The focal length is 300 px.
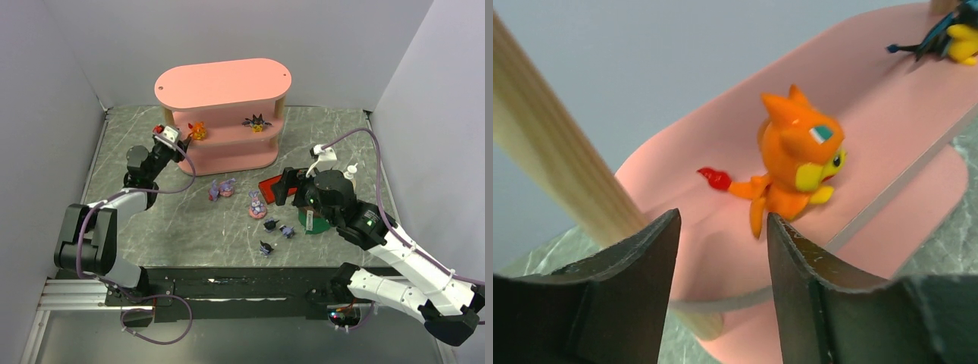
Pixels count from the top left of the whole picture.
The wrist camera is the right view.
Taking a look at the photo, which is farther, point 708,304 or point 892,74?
point 892,74

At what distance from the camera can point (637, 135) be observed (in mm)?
476

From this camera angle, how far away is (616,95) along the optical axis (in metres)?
0.42

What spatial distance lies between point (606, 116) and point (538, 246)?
9.95 inches

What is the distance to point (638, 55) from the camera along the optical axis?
15.98 inches

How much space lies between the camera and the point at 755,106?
0.25 meters

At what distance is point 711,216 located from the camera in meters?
0.18

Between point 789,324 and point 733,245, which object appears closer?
point 789,324

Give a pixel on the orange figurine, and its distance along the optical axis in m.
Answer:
(800, 155), 0.136 m

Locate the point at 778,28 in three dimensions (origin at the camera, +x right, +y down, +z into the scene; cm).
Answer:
(7.3, -25.8, 49.0)

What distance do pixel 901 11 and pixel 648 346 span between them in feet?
1.25

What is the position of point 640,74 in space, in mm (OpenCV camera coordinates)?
(-135, -157, 424)

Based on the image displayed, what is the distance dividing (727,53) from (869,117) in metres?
0.33

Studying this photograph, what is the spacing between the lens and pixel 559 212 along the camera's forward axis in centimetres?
47.8

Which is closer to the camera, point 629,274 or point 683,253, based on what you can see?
point 629,274

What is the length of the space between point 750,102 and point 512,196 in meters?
0.39

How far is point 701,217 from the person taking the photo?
180 millimetres

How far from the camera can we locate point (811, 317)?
65 millimetres
